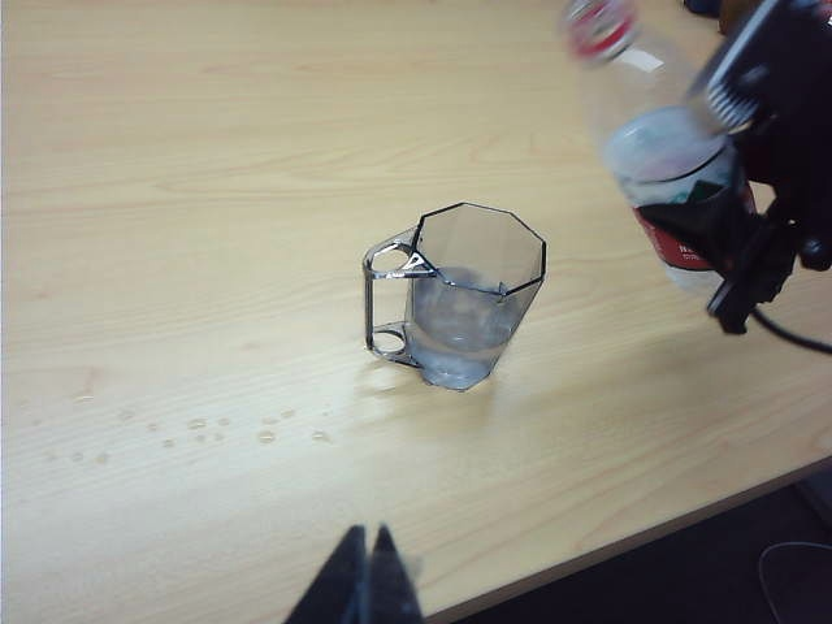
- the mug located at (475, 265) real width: 9.9 centimeters
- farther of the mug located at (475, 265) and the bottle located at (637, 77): the mug
